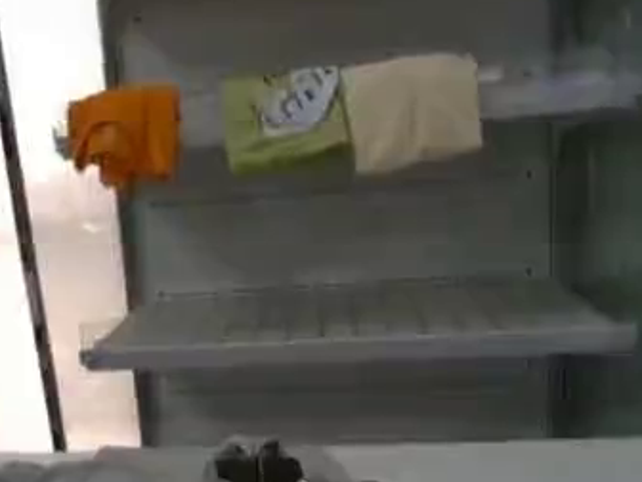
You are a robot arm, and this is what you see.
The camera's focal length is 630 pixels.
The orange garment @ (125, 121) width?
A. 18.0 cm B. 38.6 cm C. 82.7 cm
A

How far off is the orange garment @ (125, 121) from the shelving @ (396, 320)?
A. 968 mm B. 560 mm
B

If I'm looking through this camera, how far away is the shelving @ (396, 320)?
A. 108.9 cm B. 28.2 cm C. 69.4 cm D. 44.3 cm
A

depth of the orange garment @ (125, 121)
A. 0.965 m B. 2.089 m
A

